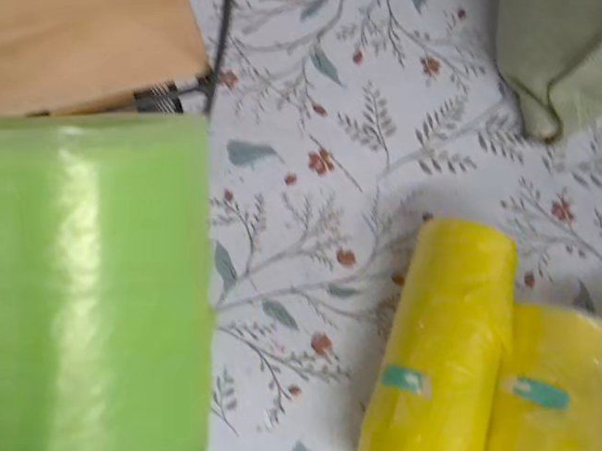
Report the depth value at the surface at (33, 3). (Unit: centimeters) Leave out the unit.
22.7
Estimate the distance between the camera and the surface at (276, 25). (Unit: centimeters) Leave out the unit.
45.9
Depth to the surface at (571, 433), please. (Unit: centimeters) Leave out the unit.
36.4
How far is the surface at (571, 433) from the surface at (446, 45) (centimeters)? Leave out the unit.
24.0
How far does the camera sit from the surface at (504, 86) (centimeters)? Leave out the unit.
48.7
Say whether the surface at (446, 45) sits closer to the lens than the surface at (272, 243) does. True or false?
False
If you stretched a string from the surface at (33, 3) straight to the surface at (272, 243), how long would it be (centimeters)? Leave out the unit.
21.8
